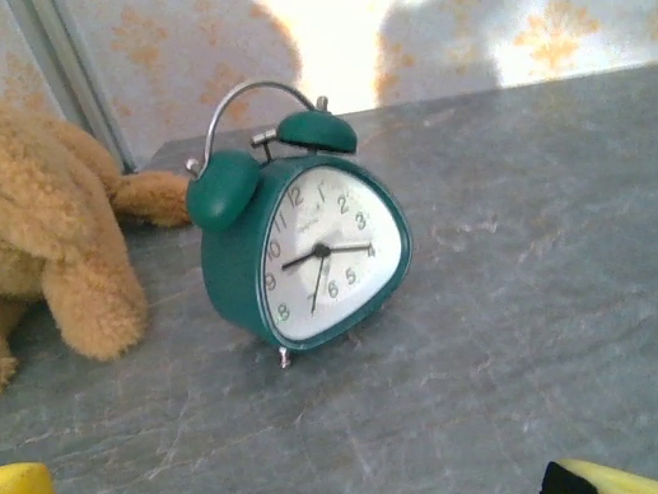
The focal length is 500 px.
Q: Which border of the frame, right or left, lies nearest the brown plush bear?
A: left
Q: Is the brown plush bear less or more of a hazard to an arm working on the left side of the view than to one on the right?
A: more
